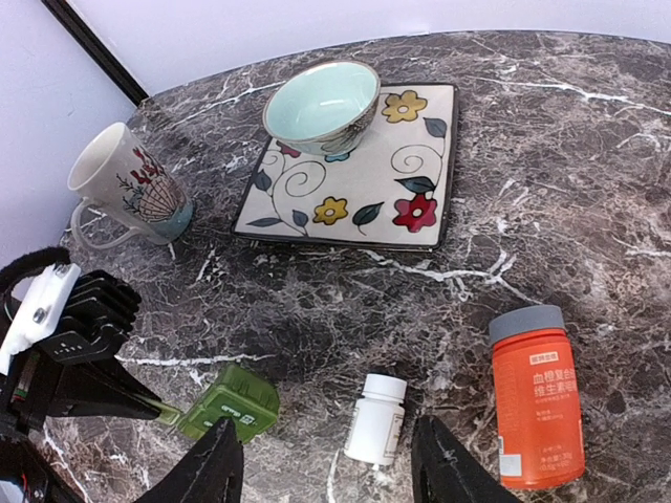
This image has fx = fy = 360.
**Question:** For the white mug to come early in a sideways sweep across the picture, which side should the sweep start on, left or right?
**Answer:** left

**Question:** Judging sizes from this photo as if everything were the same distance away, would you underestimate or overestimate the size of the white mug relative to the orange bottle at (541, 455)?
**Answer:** underestimate

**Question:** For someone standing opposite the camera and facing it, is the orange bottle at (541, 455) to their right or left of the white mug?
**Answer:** left

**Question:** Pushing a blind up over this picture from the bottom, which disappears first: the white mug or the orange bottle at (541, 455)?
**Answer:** the orange bottle

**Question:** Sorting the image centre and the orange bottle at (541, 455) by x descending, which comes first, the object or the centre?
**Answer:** the object

